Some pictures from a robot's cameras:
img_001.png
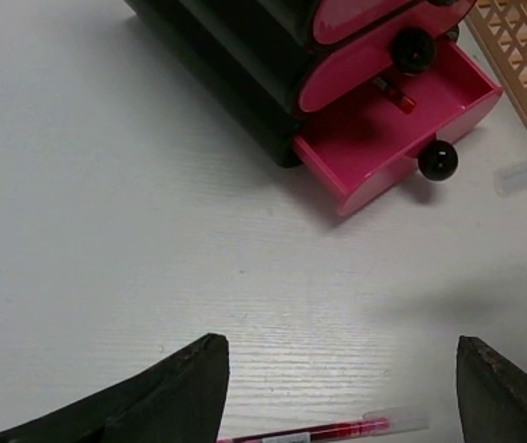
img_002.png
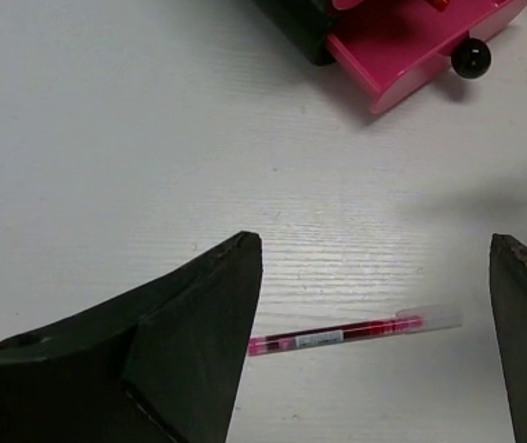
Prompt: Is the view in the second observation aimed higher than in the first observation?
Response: no

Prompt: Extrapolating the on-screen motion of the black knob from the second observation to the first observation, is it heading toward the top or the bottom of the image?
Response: the bottom

